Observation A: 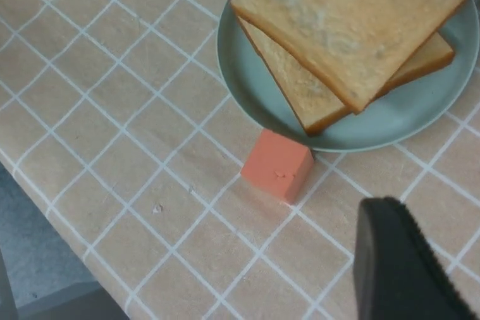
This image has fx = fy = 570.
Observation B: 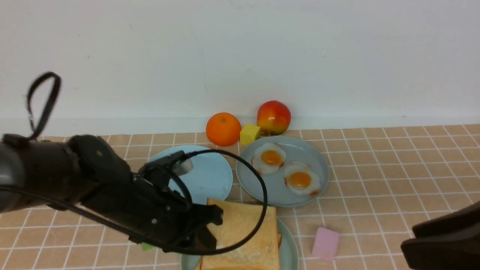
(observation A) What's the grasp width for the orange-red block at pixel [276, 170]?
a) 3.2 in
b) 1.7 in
b) 1.7 in

